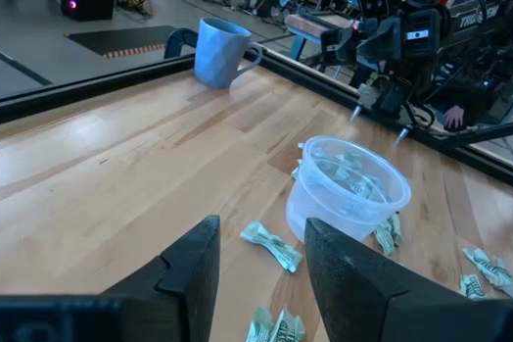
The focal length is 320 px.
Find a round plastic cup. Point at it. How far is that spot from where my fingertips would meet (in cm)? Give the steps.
Where the fingertips would meet: at (267, 235), depth ≈ 11.0 cm
Round plastic cup: at (344, 194), depth ≈ 28.4 cm
Forward = object depth − fingertip depth = 28.4 − 11.0 = 17.4 cm
Right of the fingertips ≈ 8.5 cm
Down from the fingertips ≈ -0.6 cm
Distance = √(forward² + right² + down²) = √(17.4² + 8.5² + (-0.6)²) = 19.4 cm
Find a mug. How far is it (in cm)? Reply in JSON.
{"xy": [223, 43], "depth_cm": 51.6}
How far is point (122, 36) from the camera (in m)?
3.349
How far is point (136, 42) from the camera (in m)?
3.309
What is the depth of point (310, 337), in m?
0.243
